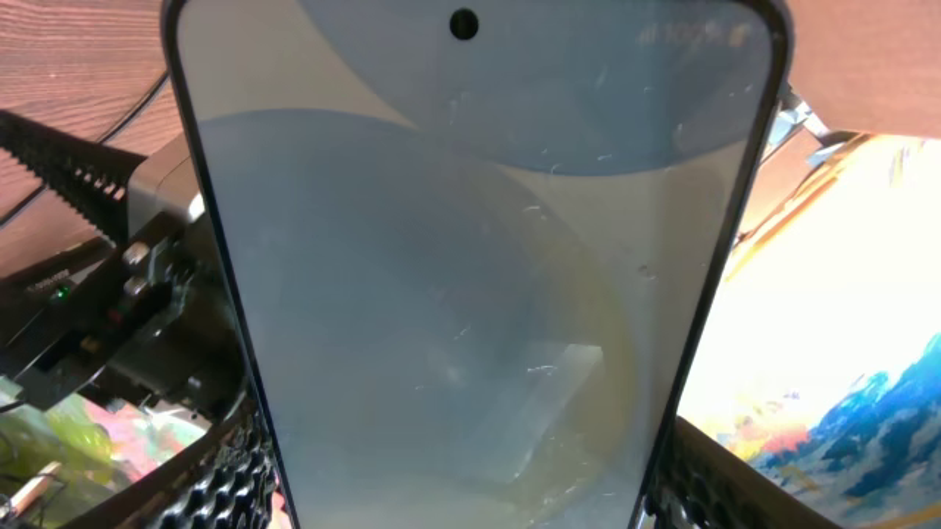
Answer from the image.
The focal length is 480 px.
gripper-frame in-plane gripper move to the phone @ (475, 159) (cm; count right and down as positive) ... [0.2, -5.7]
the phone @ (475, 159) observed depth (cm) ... 6.4
